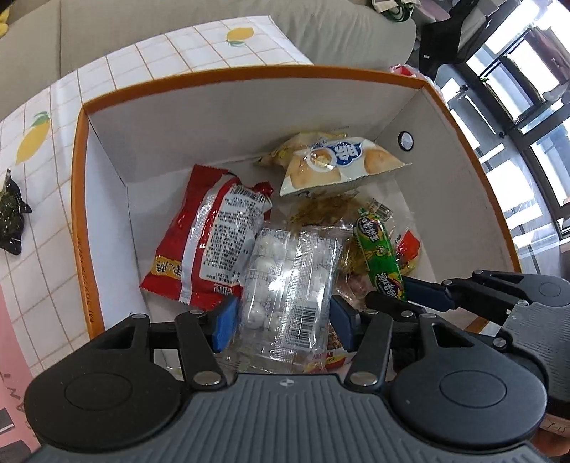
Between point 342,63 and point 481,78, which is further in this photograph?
point 481,78

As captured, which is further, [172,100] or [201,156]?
[201,156]

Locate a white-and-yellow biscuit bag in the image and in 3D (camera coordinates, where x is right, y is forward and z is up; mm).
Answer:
(338, 164), at (38, 190, 55)

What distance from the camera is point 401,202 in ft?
0.941

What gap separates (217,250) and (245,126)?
102 millimetres

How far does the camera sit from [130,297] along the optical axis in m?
0.150

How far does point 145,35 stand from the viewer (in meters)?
0.284

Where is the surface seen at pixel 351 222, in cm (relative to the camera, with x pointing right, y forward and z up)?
(5.1, 20.3, 1.2)

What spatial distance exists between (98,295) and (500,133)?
2.119 metres

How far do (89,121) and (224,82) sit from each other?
0.300ft

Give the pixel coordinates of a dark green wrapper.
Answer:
(10, 220)

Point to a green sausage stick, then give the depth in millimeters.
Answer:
[381,256], 179 millimeters

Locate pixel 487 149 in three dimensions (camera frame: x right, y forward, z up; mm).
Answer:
(1421, 1408, 632)

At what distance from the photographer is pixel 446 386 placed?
50 millimetres

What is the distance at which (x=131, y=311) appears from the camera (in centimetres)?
14.4

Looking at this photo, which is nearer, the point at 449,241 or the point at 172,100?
the point at 172,100

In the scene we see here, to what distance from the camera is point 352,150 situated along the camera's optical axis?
19.1 centimetres

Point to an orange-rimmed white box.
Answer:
(74,199)

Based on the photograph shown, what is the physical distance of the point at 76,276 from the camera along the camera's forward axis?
0.179m

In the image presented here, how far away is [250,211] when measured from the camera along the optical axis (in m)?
0.193

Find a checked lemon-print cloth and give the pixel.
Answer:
[46,149]

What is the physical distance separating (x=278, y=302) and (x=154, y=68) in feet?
1.082

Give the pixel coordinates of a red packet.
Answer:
(210, 245)
